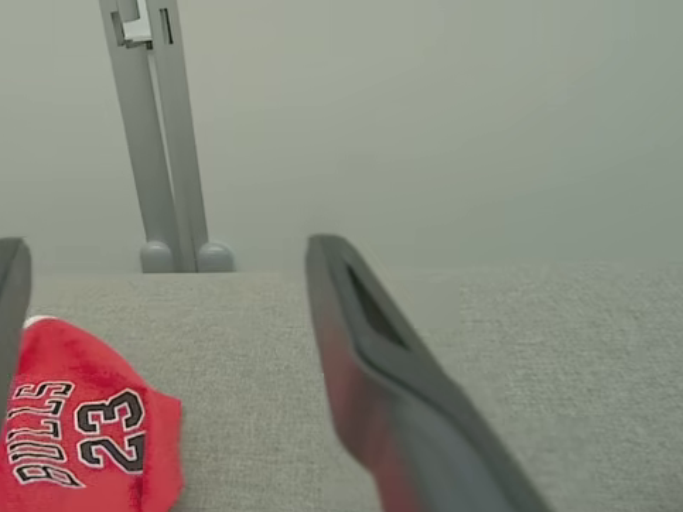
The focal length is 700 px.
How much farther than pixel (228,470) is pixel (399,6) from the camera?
35.1 cm
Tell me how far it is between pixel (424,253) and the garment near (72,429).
53.7 cm
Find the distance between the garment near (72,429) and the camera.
28.6 cm
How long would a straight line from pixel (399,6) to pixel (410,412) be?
62.7 cm
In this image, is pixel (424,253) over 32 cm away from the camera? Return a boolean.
true
